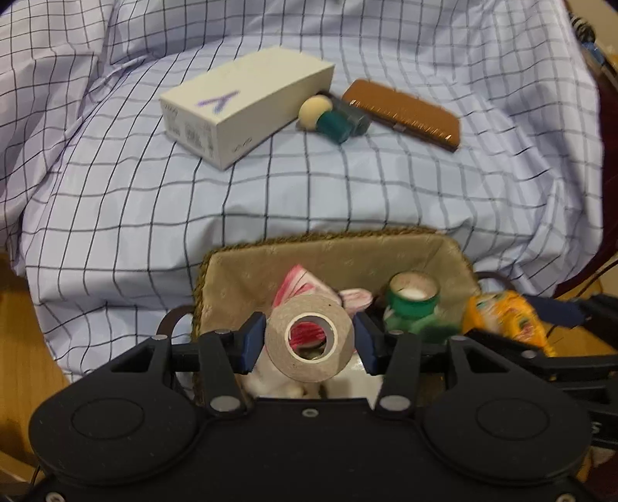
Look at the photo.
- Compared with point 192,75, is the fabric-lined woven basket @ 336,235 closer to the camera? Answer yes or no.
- Yes
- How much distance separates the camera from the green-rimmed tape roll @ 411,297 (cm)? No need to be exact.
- About 24 cm
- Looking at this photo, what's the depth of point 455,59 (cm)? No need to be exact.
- About 40 cm
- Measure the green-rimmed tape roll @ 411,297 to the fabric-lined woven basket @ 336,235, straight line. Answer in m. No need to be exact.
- About 0.08 m
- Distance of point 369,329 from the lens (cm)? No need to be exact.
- About 11 cm
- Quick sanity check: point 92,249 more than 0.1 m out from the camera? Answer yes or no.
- Yes
